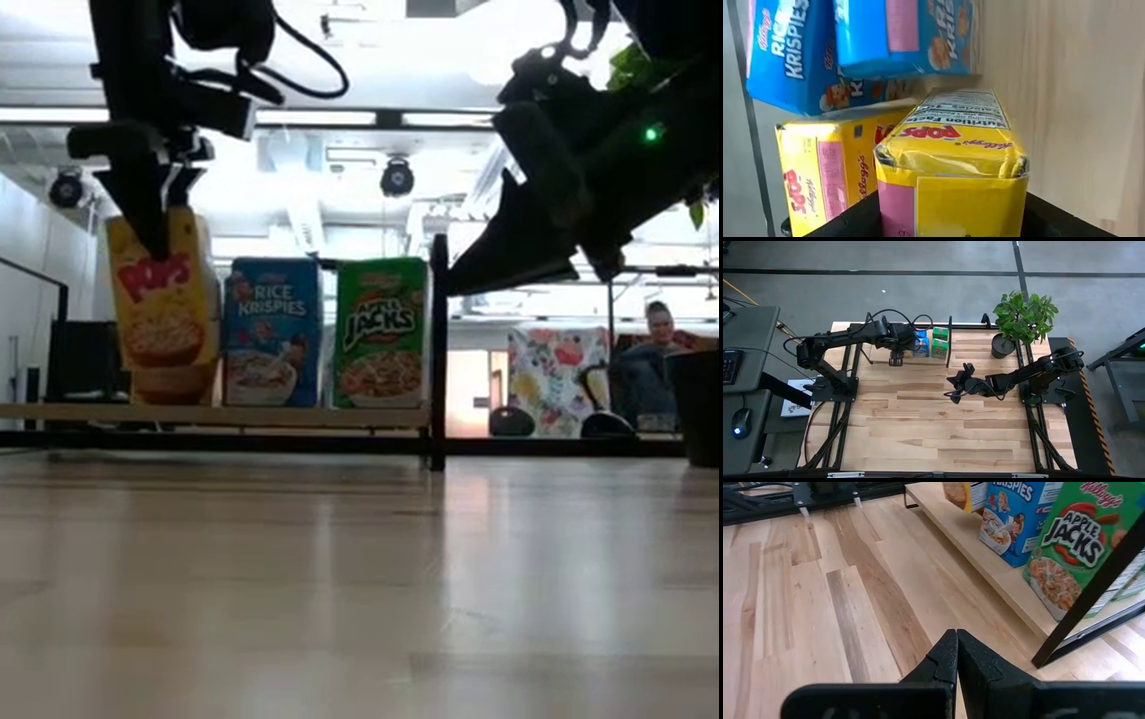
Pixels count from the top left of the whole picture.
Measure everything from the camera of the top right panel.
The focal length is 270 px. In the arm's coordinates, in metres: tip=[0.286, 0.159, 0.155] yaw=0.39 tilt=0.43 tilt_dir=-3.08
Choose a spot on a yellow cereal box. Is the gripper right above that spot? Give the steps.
Yellow cereal box: pixel (949, 155)
Spot straight below the gripper: (952, 195)
Error right in the image ~ 0.011 m
Error up in the image ~ 0.026 m
Image right, in the arm's axes = (cos(yaw), sin(yaw)) = (cos(0.39), sin(0.39)) = (0.925, 0.380)
Image up, in the arm's axes = (-sin(yaw), cos(yaw)) = (-0.380, 0.925)
Move = error right * image right + error up * image up = 0.011 * (0.925, 0.380) + 0.026 * (-0.380, 0.925) = (0.000, 0.028) m
Goal = tip + move = (0.286, 0.159) + (0.000, 0.028) = (0.286, 0.187) m
Distance to move = sqrt(0.000**2 + 0.028**2) = 0.028 m
Lined up (within 0.02 m)? 0.028 >= 0.02, so no
